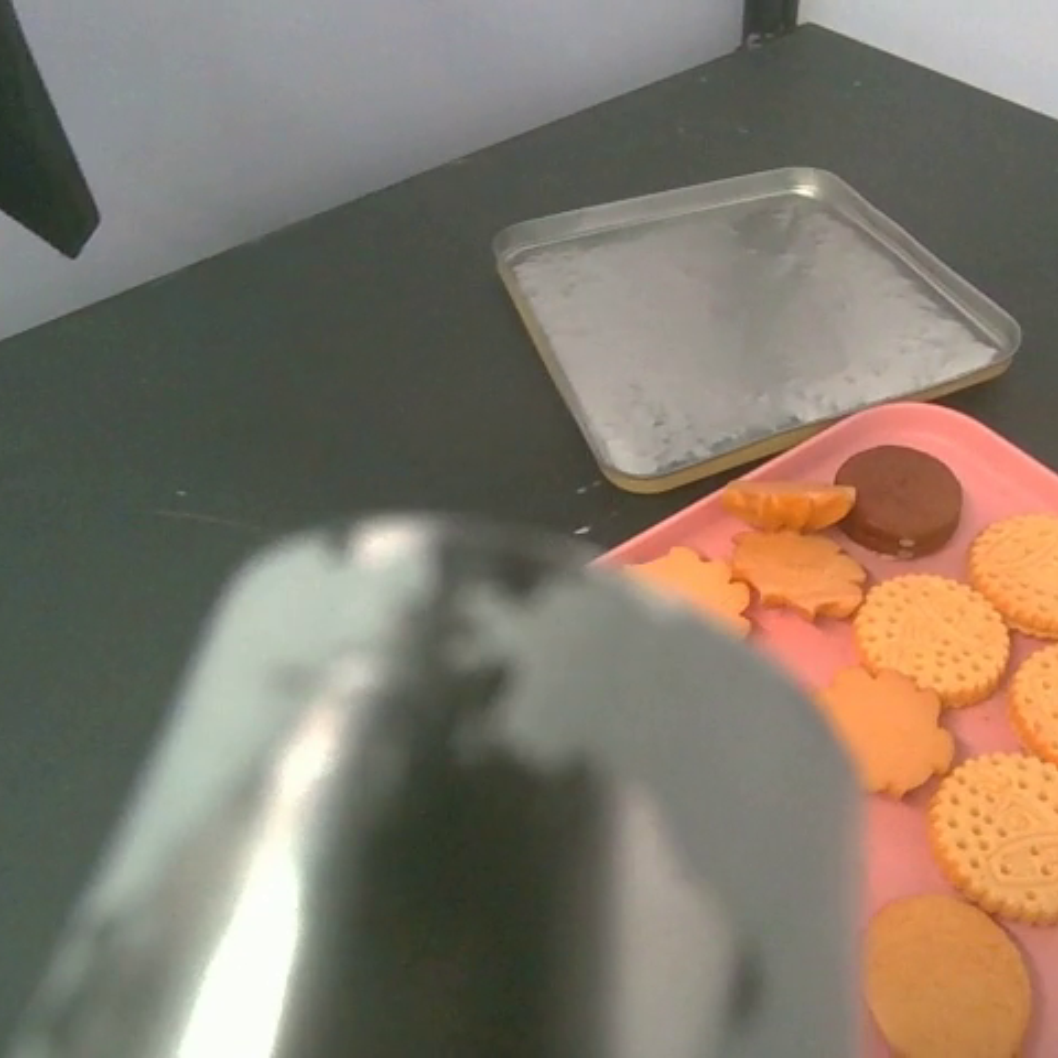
Input: I'm about to grab the orange cookie located at column 931, row 633. How wide is it?
A. 5 centimetres
B. 2 centimetres
Output: A.
Input: Camera-to-orange cookie located at column 931, row 633 range?
A. 71 centimetres
B. 30 centimetres
C. 46 centimetres
Output: B.
